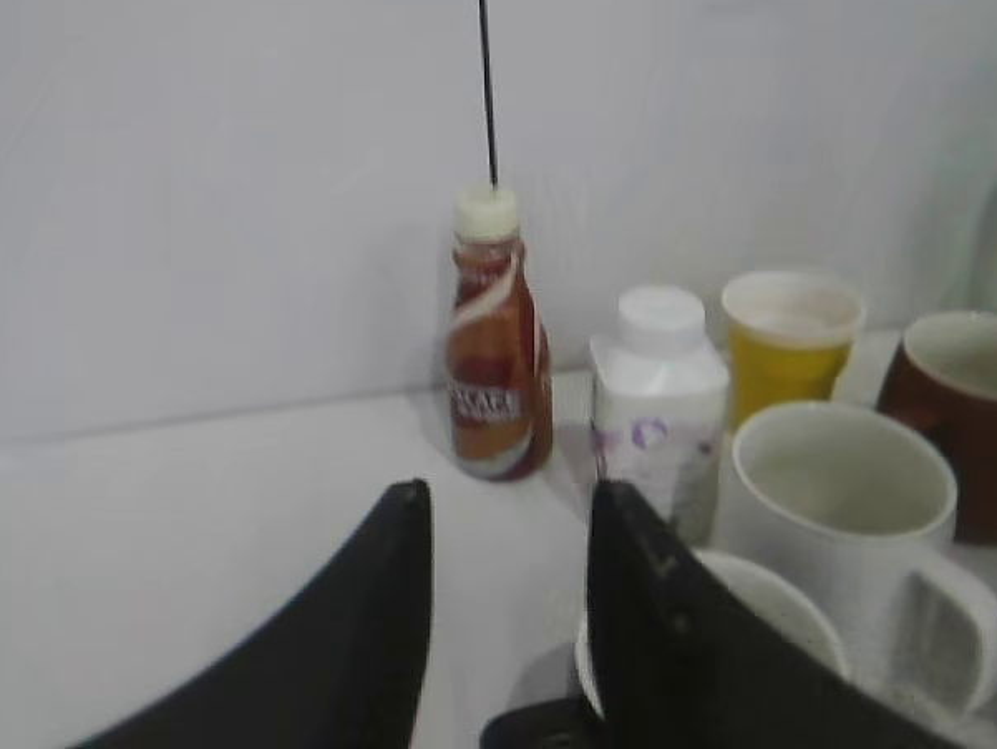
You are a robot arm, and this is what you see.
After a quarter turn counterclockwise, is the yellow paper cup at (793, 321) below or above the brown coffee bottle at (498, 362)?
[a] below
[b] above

b

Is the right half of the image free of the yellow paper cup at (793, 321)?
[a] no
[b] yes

a

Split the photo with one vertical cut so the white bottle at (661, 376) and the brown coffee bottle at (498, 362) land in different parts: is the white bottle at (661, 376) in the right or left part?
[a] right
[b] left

a

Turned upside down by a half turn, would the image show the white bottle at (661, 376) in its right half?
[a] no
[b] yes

a

